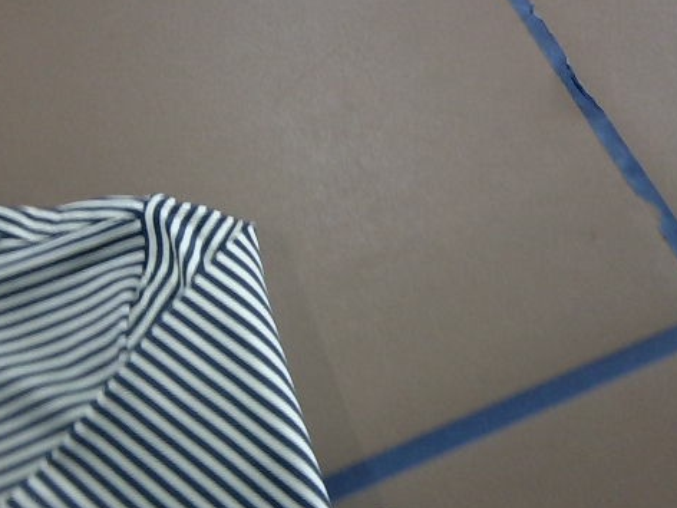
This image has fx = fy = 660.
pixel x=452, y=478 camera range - 25.0 cm
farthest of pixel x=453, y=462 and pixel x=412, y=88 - pixel x=412, y=88
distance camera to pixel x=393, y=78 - 32.8 cm
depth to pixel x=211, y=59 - 33.4 cm
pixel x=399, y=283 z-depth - 28.2 cm
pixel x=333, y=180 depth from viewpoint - 30.4 cm
